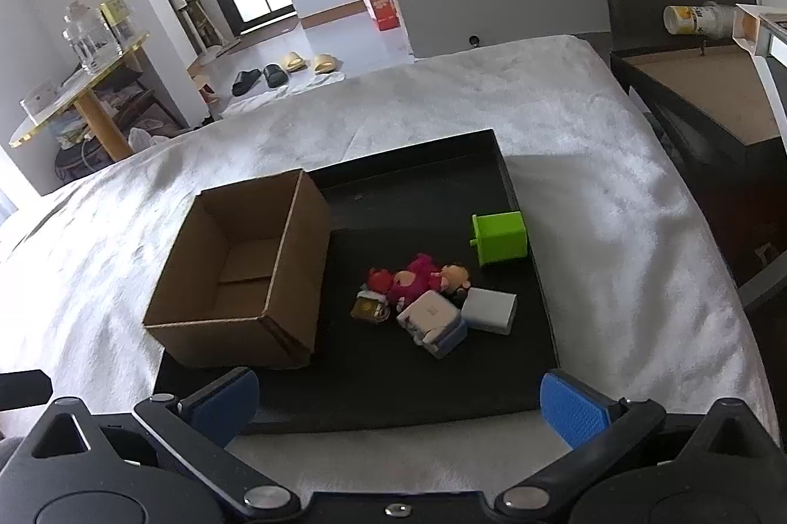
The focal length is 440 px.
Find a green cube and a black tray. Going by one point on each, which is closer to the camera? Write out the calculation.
Green cube: pixel (498, 240), depth: about 41.6 cm
Black tray: pixel (400, 202), depth: about 54.8 cm
Compare the depths: 41.6 < 54.8
Closer to the camera: green cube
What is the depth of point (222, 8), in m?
2.979
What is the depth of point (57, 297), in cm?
69.8
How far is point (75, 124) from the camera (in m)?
1.433
